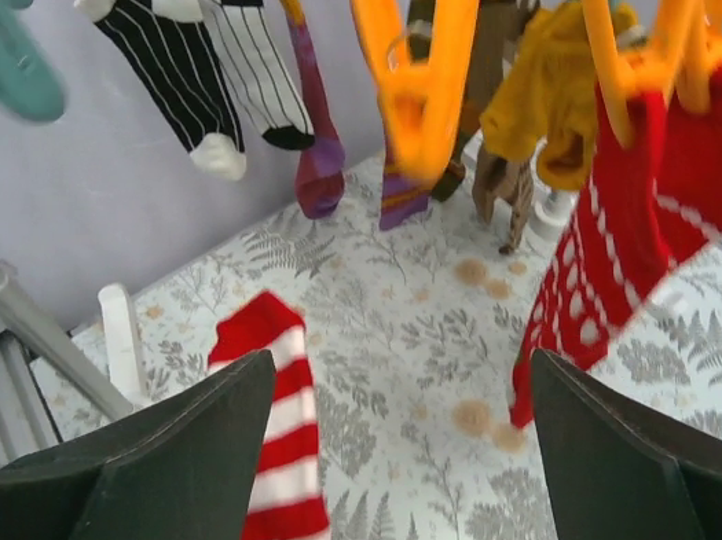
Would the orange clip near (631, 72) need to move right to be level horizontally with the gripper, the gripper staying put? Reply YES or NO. NO.
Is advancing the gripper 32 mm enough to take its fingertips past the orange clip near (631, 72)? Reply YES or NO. NO.
